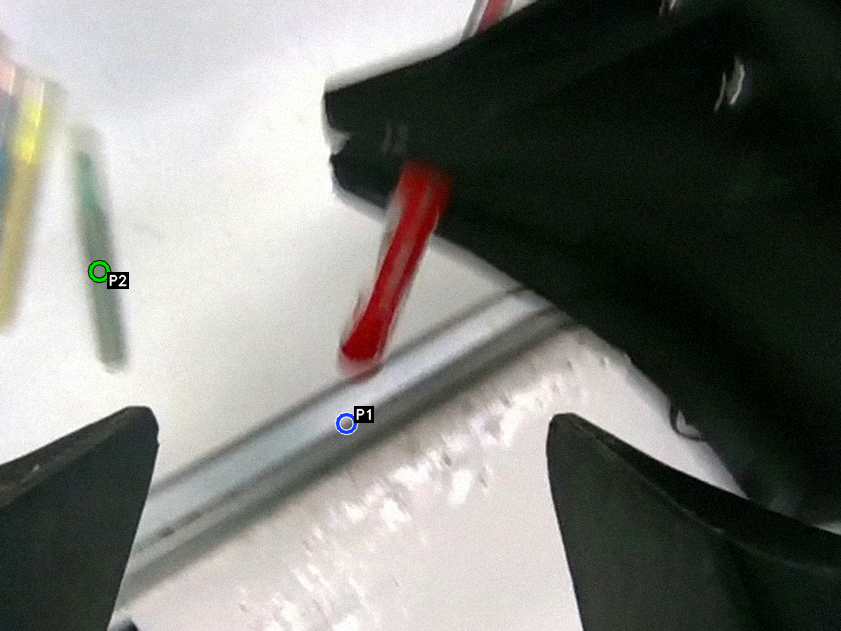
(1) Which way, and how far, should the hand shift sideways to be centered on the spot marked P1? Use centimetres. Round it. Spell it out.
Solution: left by one centimetre
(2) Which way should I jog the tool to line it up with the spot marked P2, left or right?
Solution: left
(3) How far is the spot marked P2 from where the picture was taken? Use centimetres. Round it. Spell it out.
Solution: thirty-two centimetres
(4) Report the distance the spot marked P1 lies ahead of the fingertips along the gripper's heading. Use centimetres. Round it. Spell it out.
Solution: fourteen centimetres
